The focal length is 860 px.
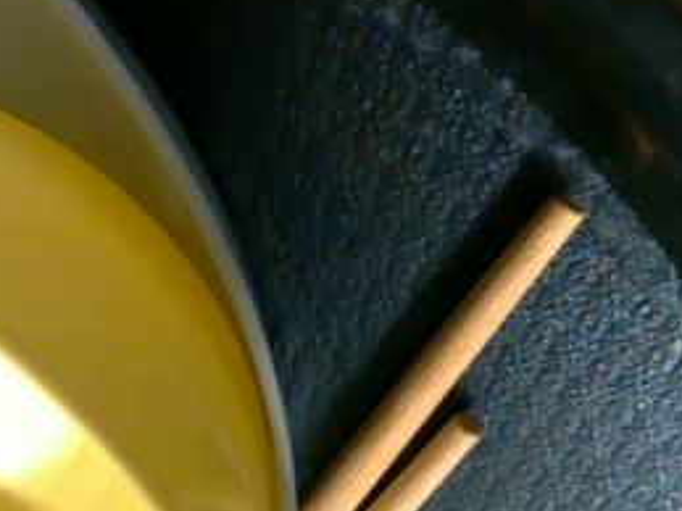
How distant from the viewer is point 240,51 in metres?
0.098

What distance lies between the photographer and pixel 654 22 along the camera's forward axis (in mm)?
90

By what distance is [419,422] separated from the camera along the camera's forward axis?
11.4 centimetres

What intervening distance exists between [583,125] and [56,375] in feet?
0.199

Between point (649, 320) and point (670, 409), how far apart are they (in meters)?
0.014

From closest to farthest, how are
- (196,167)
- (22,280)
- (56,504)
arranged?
(22,280) → (196,167) → (56,504)

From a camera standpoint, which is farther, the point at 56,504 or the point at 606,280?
the point at 56,504

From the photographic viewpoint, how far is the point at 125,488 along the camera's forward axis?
0.125m

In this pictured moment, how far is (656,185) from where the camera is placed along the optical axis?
9.7cm

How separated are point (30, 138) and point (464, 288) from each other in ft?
0.184

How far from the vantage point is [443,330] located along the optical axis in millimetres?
109

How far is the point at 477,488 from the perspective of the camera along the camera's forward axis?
120 millimetres

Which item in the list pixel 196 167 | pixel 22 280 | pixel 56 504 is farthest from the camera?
pixel 56 504

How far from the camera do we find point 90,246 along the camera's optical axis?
9.4 cm

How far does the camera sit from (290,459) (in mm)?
120

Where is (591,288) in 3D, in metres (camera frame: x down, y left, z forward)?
(0.004, -0.029, 0.104)

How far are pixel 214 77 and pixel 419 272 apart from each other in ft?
0.112

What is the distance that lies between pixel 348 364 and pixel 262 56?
0.042 metres

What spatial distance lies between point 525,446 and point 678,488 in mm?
20

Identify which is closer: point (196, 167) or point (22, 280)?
point (22, 280)

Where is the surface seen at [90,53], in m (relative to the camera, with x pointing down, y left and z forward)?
(-0.024, 0.030, 0.100)

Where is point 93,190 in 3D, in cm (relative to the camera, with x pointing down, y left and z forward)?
(-0.8, 3.0, 10.2)

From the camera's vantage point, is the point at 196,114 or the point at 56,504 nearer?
the point at 196,114
